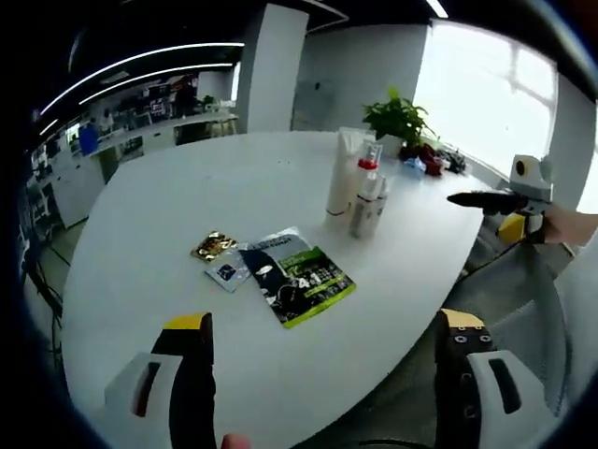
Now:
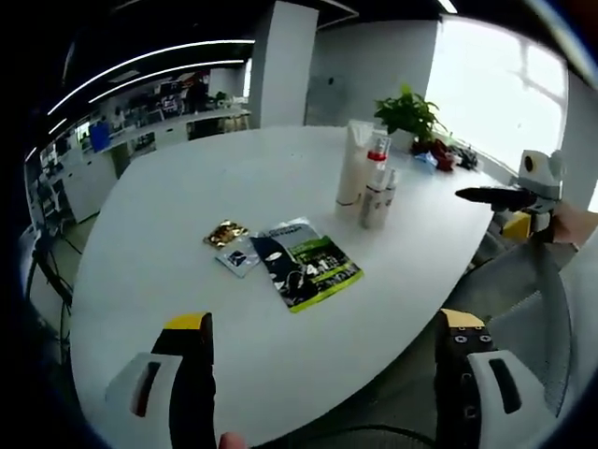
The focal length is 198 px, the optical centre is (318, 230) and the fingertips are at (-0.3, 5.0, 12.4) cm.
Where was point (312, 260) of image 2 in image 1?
[303, 273]
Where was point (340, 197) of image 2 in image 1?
[330, 207]
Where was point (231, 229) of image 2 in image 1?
[219, 241]
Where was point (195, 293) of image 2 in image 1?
[185, 309]
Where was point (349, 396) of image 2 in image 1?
[349, 409]
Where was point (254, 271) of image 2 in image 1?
[245, 286]
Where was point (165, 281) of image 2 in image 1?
[154, 296]
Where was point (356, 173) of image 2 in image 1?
[347, 182]
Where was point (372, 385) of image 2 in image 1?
[370, 396]
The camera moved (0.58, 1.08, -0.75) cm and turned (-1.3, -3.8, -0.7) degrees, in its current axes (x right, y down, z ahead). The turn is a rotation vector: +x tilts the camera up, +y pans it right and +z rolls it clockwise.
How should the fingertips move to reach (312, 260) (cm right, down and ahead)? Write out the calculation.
Same point in image 1: (303, 273)
Lens distortion: small
Corrected for the turn = (303, 273) rotated by (1.3, 3.8, 0.7) degrees = (316, 268)
Shift in y = 268 - 260 = 8 px, too small to triangulate
Depth ~ 29.1 cm
Right of the camera = (x - centre x) * depth / focal length = (312 - 318) * 29.1 / 198 = -0.9 cm
Down from the camera = (y - centre y) * depth / focal length = (260 - 230) * 29.1 / 198 = 4.4 cm
Offset = (right, down, depth) - fingertips = (-0.9, 4.4, 29.1) - (-0.3, 5.0, 12.4) = (-0.6, -0.6, 16.7) cm
Would the fingertips close on that exact spot? no
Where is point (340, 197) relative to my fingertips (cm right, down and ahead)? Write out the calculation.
Same point in image 1: (330, 207)
Lens distortion: small
Corrected for the turn = (330, 207) rotated by (1.3, 3.8, 0.7) degrees = (344, 203)
Shift in y = 203 - 197 = 6 px, too small to triangulate
Depth ~ 36.4 cm
Right of the camera = (x - centre x) * depth / focal length = (340 - 318) * 36.4 / 198 = 4.0 cm
Down from the camera = (y - centre y) * depth / focal length = (197 - 230) * 36.4 / 198 = -6.1 cm
Offset = (right, down, depth) - fingertips = (4.0, -6.1, 36.4) - (-0.3, 5.0, 12.4) = (4.3, -11.1, 24.0) cm
Would the fingertips close on that exact spot? no
